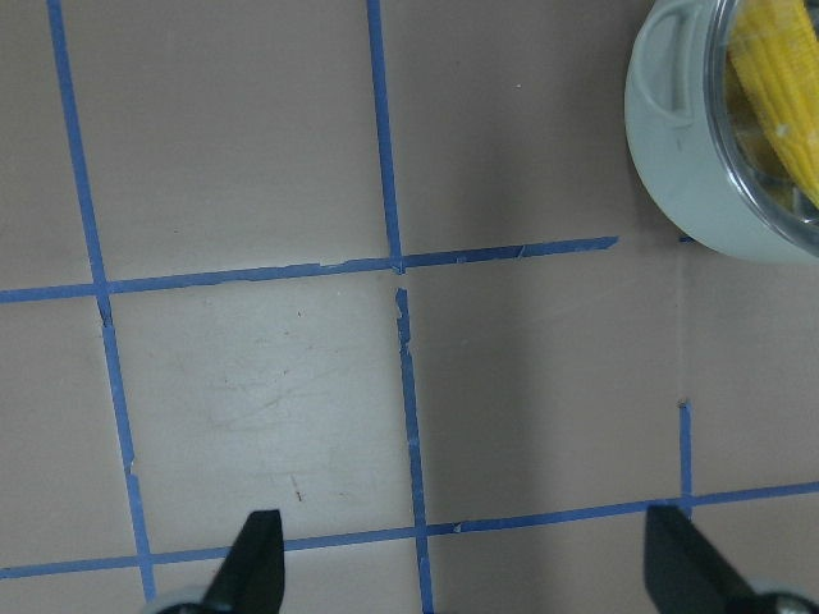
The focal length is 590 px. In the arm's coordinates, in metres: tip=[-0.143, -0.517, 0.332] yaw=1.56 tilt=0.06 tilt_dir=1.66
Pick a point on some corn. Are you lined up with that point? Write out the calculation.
Corn: pixel (772, 45)
Where the gripper would land: (406, 335)
Error right in the picture: about 0.239 m
Error up in the picture: about 0.201 m
Picture right, in the arm's axes = (cos(yaw), sin(yaw)) = (cos(1.56), sin(1.56)) = (0.011, 1.000)
Picture up, in the arm's axes = (-sin(yaw), cos(yaw)) = (-1.000, 0.011)
Move = error right * picture right + error up * picture up = 0.239 * (0.011, 1.000) + 0.201 * (-1.000, 0.011) = (-0.198, 0.241) m
Goal = tip + move = (-0.143, -0.517) + (-0.198, 0.241) = (-0.341, -0.276) m
Distance to move = sqrt((-0.198)^2 + 0.241^2) = 0.312 m
Lined up (within 0.02 m)? 0.312 >= 0.02, so no
